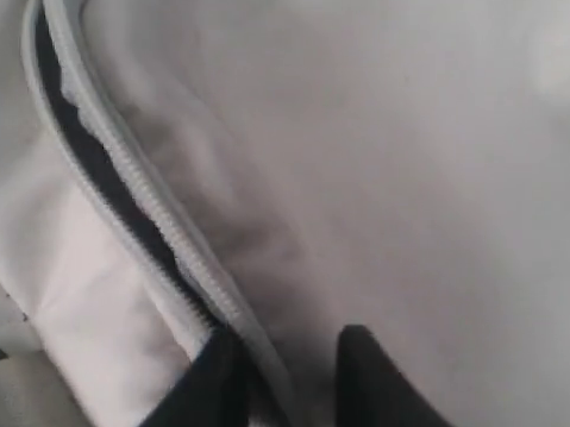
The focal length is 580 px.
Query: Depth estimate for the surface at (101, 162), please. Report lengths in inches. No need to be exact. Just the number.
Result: 5
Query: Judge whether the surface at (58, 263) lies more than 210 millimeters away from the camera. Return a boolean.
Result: False
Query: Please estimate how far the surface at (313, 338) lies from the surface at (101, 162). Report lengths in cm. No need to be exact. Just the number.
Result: 6
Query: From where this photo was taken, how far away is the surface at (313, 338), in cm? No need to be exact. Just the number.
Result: 14
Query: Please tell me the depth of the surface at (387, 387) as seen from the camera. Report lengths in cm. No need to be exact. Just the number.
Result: 9
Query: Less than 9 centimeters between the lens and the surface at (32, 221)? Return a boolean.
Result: False
